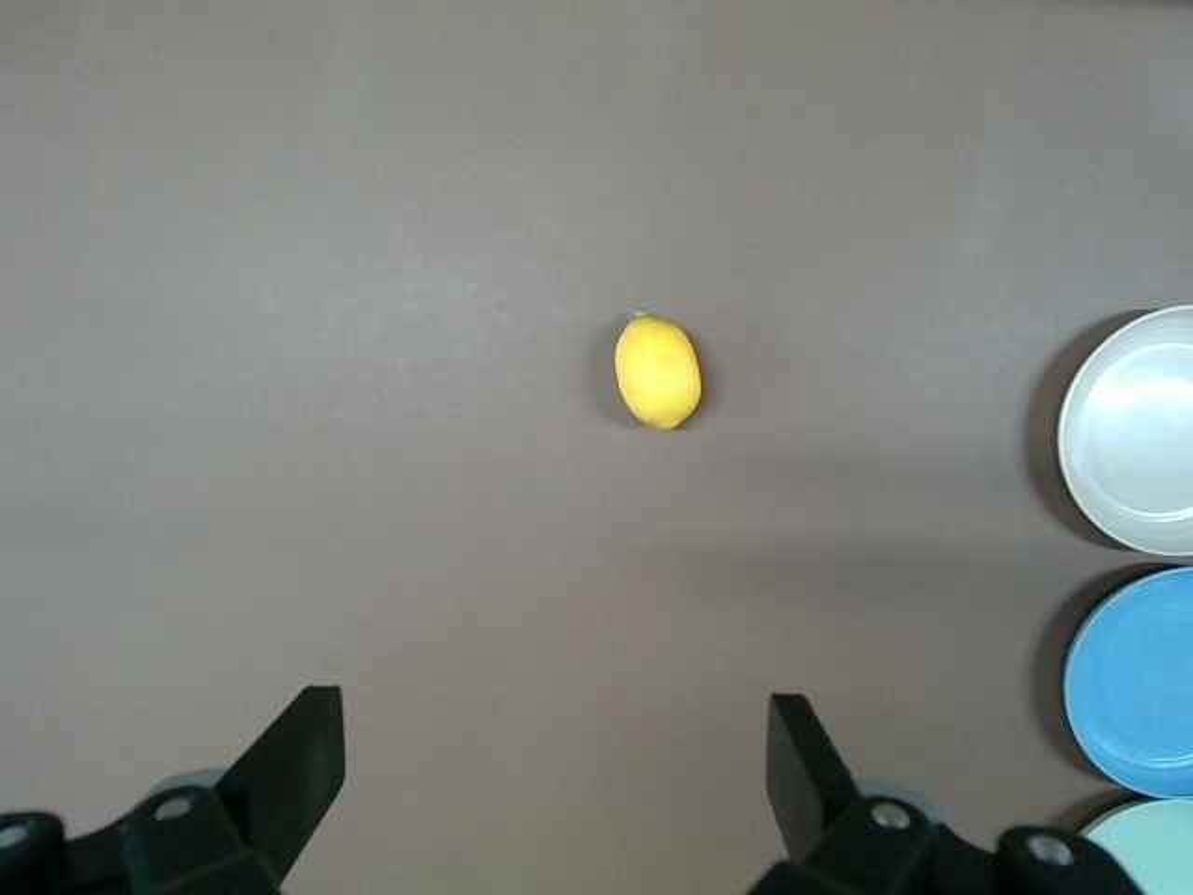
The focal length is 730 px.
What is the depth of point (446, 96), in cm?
57.6
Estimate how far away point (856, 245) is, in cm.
57.9
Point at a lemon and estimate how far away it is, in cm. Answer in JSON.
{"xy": [657, 370], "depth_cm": 53.6}
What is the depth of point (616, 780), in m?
0.631
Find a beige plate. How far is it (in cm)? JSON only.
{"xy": [1132, 435], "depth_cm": 57.9}
